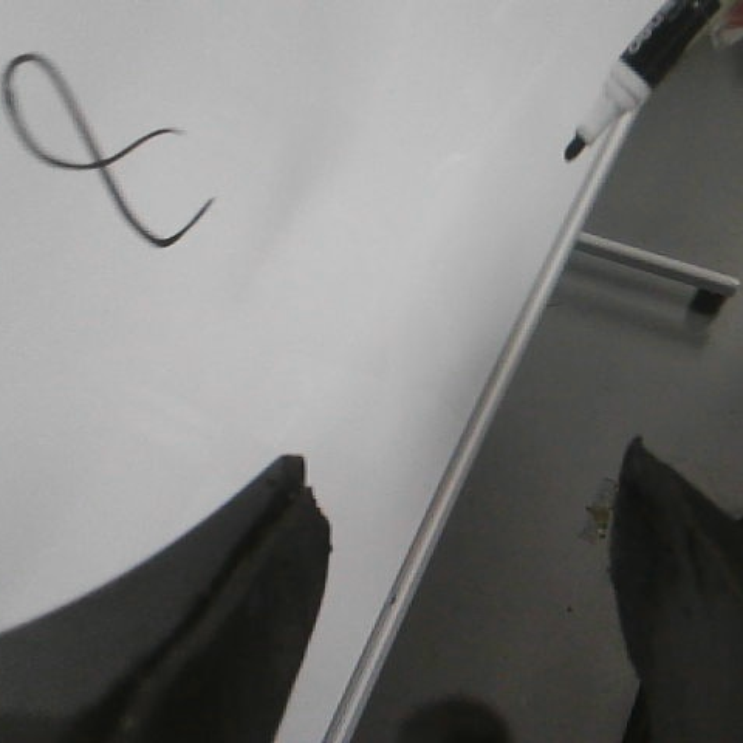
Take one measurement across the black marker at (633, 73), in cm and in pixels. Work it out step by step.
True span ≈ 1.3 cm
Edges: (618, 61), (652, 87)
Apparent span = sqrt((652 - 618)^2 + (87 - 61)^2) = 43 px
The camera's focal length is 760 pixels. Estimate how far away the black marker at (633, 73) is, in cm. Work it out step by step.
Distance from the camera = focal length * true span / apparent span = 760 * 1.3 / 43 = 23.0 cm
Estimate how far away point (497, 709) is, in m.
1.016
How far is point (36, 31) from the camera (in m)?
0.282
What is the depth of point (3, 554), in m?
0.282
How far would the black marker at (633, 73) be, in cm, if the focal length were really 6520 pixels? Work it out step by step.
Distance from the camera = focal length * true span / apparent span = 6520 * 1.3 / 43 = 197.1 cm
